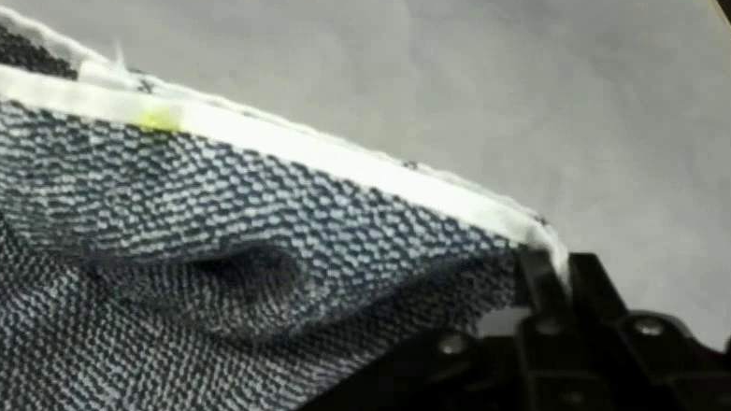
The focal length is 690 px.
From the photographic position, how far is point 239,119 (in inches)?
6.46

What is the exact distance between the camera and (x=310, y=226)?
17.3cm

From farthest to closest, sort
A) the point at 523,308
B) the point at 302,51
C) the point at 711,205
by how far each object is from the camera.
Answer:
1. the point at 711,205
2. the point at 302,51
3. the point at 523,308

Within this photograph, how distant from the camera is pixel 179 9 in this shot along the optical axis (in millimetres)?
358

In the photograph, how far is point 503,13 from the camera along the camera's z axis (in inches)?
17.17

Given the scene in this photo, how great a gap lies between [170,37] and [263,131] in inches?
8.20

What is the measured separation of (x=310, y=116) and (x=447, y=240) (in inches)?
7.82

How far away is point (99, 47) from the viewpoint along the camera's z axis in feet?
1.104

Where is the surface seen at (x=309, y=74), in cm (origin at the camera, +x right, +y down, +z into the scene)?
(-2.8, -6.9, 36.6)

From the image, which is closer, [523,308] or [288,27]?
[523,308]

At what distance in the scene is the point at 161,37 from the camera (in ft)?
1.142

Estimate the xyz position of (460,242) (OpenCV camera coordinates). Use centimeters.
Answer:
(2.4, 0.9, 16.9)

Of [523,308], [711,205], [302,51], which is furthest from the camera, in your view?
[711,205]

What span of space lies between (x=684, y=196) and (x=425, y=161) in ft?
0.588

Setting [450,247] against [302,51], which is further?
[302,51]

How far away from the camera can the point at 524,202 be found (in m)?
0.375

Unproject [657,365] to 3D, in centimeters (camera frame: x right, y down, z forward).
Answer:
(4.9, 2.7, 11.0)

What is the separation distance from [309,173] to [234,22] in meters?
0.222

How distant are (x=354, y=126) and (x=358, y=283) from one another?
0.624 ft

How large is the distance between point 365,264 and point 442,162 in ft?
0.656

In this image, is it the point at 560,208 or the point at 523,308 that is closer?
the point at 523,308

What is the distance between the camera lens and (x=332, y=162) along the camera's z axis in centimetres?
16.9

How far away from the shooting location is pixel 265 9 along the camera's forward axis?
37.6cm
